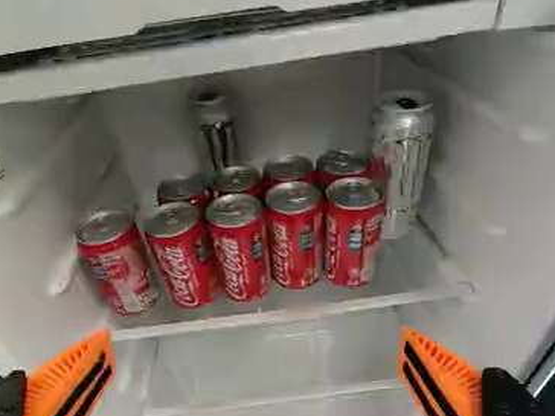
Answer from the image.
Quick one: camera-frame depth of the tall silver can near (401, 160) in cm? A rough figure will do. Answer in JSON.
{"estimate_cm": 39}
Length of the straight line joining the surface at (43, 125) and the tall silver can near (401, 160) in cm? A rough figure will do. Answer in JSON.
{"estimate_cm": 35}
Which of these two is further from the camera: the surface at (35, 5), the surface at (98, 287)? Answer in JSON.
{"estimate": "surface at (98, 287)"}
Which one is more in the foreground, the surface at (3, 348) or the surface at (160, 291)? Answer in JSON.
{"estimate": "surface at (3, 348)"}
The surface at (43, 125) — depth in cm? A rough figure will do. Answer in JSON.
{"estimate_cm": 33}
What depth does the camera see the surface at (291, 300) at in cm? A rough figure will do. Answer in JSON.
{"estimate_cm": 38}
